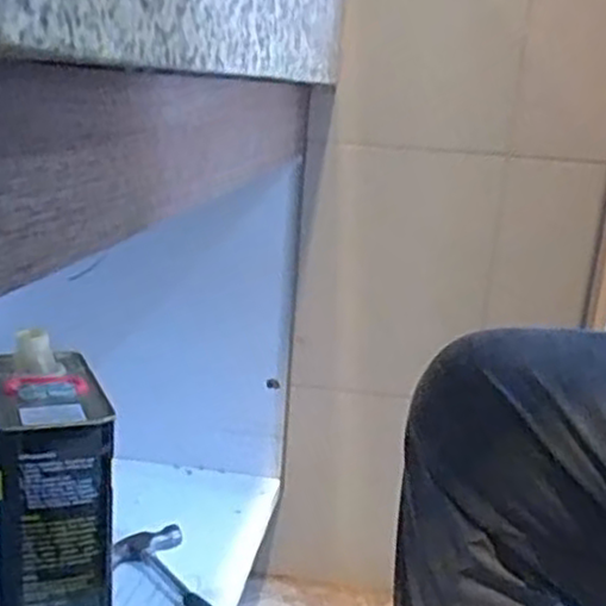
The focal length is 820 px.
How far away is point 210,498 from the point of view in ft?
3.32

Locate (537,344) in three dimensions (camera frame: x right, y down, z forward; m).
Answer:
(0.168, 0.031, 0.591)

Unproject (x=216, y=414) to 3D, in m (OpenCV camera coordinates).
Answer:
(-0.113, 0.147, 1.053)

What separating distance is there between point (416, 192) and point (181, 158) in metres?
0.57

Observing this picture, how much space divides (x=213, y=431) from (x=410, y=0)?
0.56 meters

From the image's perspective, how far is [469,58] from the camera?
3.145 ft

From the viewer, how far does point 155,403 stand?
3.384ft

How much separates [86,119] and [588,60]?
2.433 ft

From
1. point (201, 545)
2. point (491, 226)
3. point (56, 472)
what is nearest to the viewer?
point (56, 472)

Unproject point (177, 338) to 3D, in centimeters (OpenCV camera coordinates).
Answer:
(-15.8, 4.6, 102.6)

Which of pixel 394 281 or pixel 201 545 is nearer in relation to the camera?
pixel 201 545

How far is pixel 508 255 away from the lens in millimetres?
997

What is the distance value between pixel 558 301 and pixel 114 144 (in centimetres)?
74.7

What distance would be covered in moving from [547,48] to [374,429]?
1.644ft

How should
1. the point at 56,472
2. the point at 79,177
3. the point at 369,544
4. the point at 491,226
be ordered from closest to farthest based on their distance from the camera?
the point at 79,177
the point at 56,472
the point at 491,226
the point at 369,544

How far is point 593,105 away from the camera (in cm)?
93.0

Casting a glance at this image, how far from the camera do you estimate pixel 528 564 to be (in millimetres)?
555

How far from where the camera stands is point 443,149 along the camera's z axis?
3.202ft

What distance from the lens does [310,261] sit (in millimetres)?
1037

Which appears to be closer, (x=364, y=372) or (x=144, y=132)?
(x=144, y=132)

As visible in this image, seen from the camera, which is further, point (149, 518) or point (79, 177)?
point (149, 518)

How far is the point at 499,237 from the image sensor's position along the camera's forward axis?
0.99 meters

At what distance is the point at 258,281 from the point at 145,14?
73.2 centimetres
